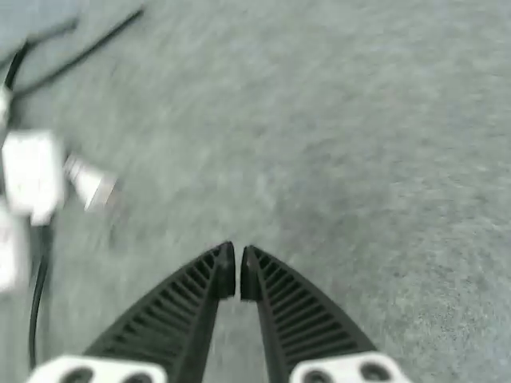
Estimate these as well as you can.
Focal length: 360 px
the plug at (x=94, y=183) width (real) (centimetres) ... 4
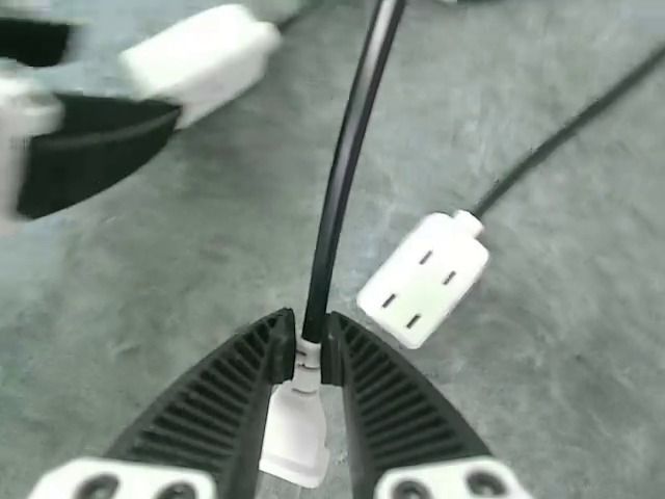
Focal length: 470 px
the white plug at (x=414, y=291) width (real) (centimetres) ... 3
